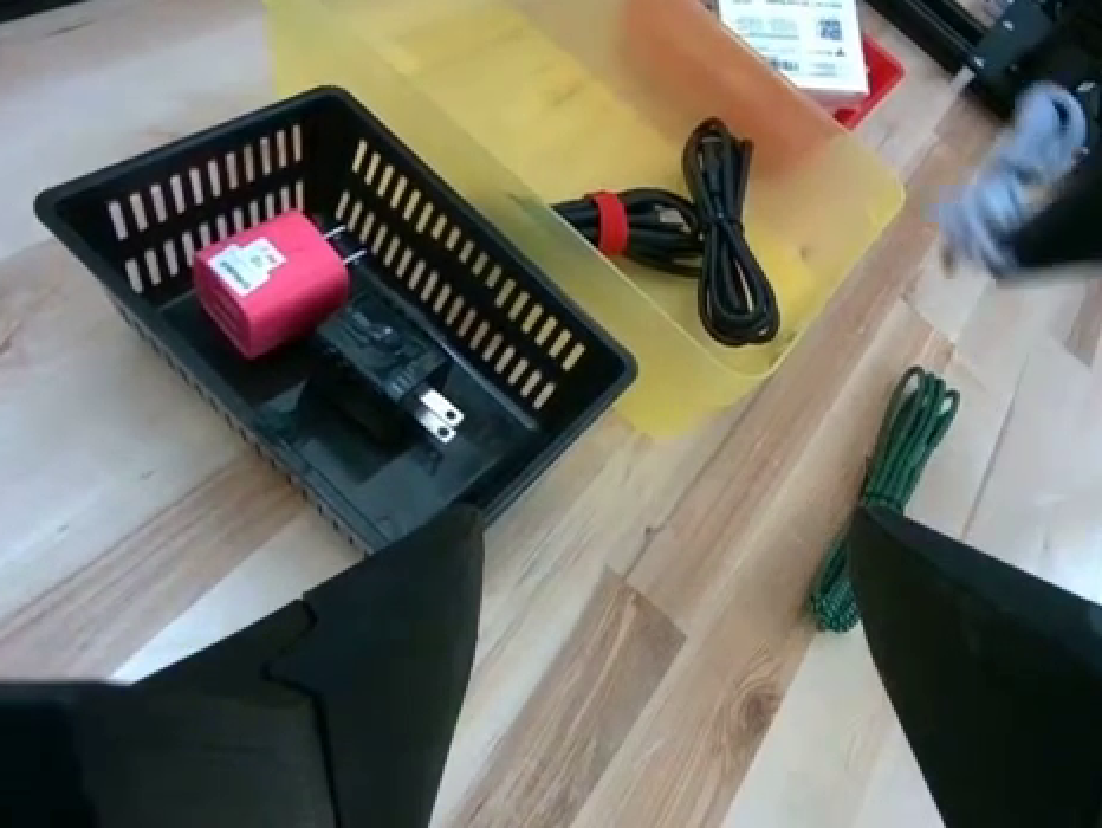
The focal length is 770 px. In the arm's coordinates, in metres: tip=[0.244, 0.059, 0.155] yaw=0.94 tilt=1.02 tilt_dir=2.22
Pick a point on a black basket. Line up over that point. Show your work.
Black basket: at (173, 190)
Going straight down, the gripper lands at: (413, 751)
Error right in the image ≈ -0.110 m
Error up in the image ≈ 0.151 m
Image right, in the arm's axes = (cos(yaw), sin(yaw)) = (cos(0.94), sin(0.94)) = (0.590, 0.808)
Image up, in the arm's axes = (-sin(yaw), cos(yaw)) = (-0.808, 0.590)
Move = error right * image right + error up * image up = -0.110 * (0.590, 0.808) + 0.151 * (-0.808, 0.590) = (-0.187, 0.000) m
Goal = tip + move = (0.244, 0.059) + (-0.187, 0.000) = (0.057, 0.059) m
Distance to move = sqrt((-0.187)^2 + 0.000^2) = 0.187 m
Lined up before moving (within 0.02 m)? 0.187 >= 0.02, so no
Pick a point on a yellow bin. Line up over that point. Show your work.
Yellow bin: at (549, 83)
Going straight down, the gripper lands at: (413, 751)
Error right in the image ≈ 0.023 m
Error up in the image ≈ 0.334 m
Image right, in the arm's axes = (cos(yaw), sin(yaw)) = (cos(0.94), sin(0.94)) = (0.590, 0.808)
Image up, in the arm's axes = (-sin(yaw), cos(yaw)) = (-0.808, 0.590)
Move = error right * image right + error up * image up = 0.023 * (0.590, 0.808) + 0.334 * (-0.808, 0.590) = (-0.256, 0.216) m
Goal = tip + move = (0.244, 0.059) + (-0.256, 0.216) = (-0.012, 0.275) m
Distance to move = sqrt((-0.256)^2 + 0.216^2) = 0.335 m
Lined up before moving (within 0.02 m)? 0.335 >= 0.02, so no
